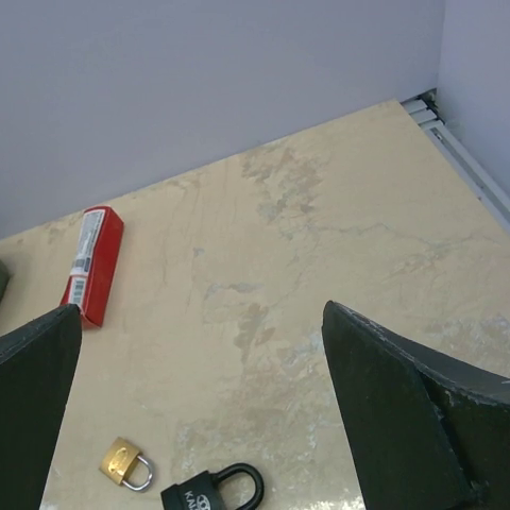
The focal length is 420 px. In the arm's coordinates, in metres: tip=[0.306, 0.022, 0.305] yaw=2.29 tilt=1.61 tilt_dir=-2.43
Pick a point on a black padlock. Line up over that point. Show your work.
Black padlock: pixel (193, 494)
Spot straight below the gripper: (325, 497)
Gap right in the image ≈ -0.108 m
Gap up in the image ≈ 0.006 m
Image right, in the arm's axes = (cos(yaw), sin(yaw)) = (cos(2.29), sin(2.29)) = (-0.659, 0.752)
Image up, in the arm's axes = (-sin(yaw), cos(yaw)) = (-0.752, -0.659)
Move = gap right · image right + gap up · image up = -0.108 · (-0.659, 0.752) + 0.006 · (-0.752, -0.659) = (0.067, -0.085) m
New position = tip + move = (0.306, 0.022) + (0.067, -0.085) = (0.373, -0.063) m
Distance to move = √(0.067² + (-0.085)²) = 0.108 m
Lined up to begin with (within 0.02 m)? 0.108 ≥ 0.02, so no
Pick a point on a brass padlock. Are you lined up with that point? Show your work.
Brass padlock: pixel (123, 456)
Spot straight below the gripper: (325, 497)
Gap right in the image ≈ -0.189 m
Gap up in the image ≈ 0.048 m
Image right, in the arm's axes = (cos(yaw), sin(yaw)) = (cos(2.29), sin(2.29)) = (-0.659, 0.752)
Image up, in the arm's axes = (-sin(yaw), cos(yaw)) = (-0.752, -0.659)
Move = gap right · image right + gap up · image up = -0.189 · (-0.659, 0.752) + 0.048 · (-0.752, -0.659) = (0.088, -0.174) m
New position = tip + move = (0.306, 0.022) + (0.088, -0.174) = (0.394, -0.152) m
Distance to move = √(0.088² + (-0.174)²) = 0.195 m
Lined up (within 0.02 m)? 0.195 ≥ 0.02, so no
